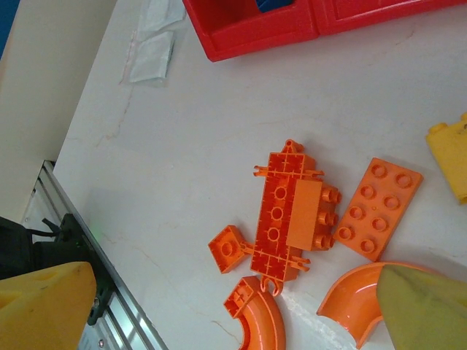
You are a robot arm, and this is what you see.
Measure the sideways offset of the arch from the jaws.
16 millimetres to the right, roughly.
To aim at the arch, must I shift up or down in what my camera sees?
Down, in its own frame.
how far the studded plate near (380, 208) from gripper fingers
135 millimetres, roughly.
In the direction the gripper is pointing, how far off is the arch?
Around 79 millimetres forward.
